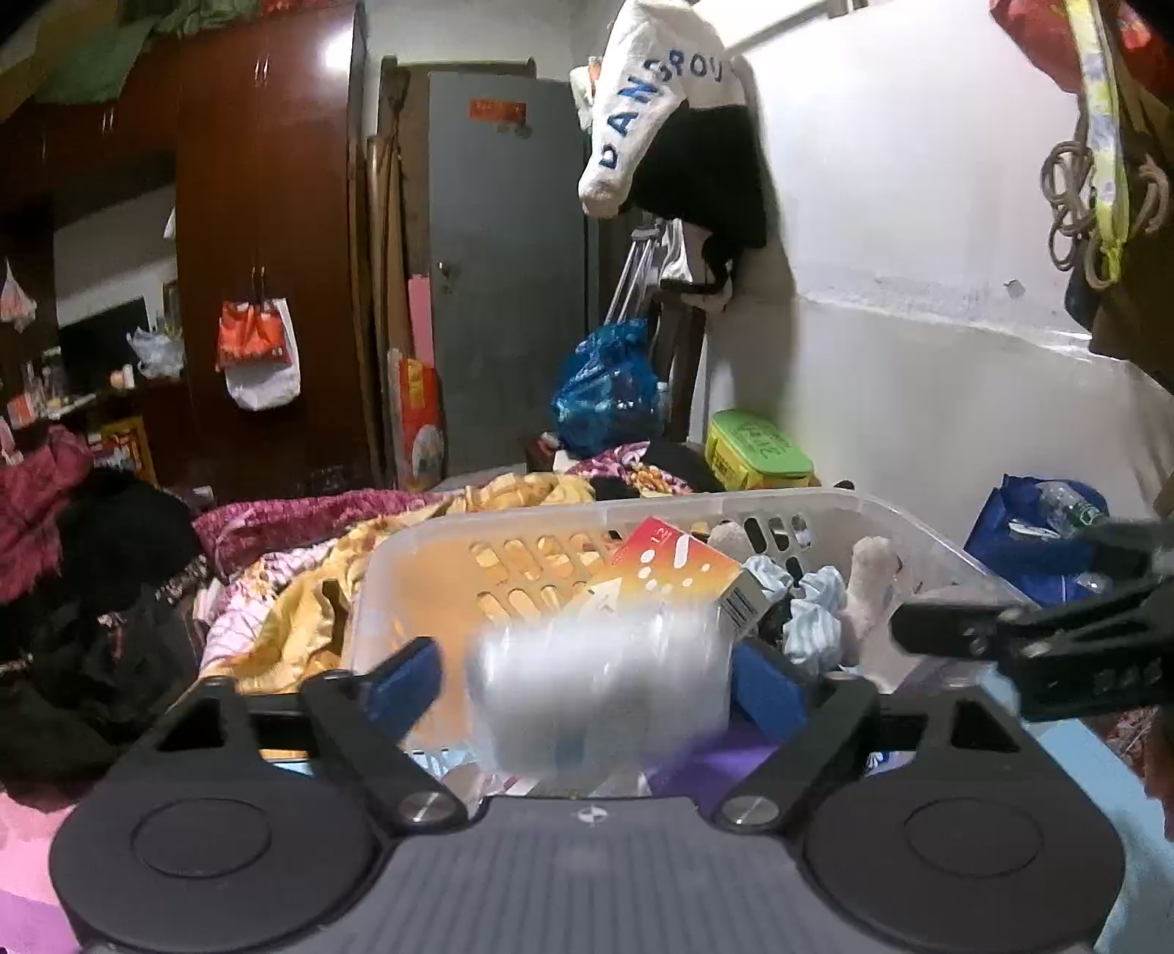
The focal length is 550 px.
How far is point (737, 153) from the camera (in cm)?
104.8
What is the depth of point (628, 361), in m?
1.611
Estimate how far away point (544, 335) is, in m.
2.514
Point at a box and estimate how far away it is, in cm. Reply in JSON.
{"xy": [748, 452], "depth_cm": 114.7}
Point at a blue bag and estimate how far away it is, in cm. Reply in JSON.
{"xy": [605, 402], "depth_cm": 147.8}
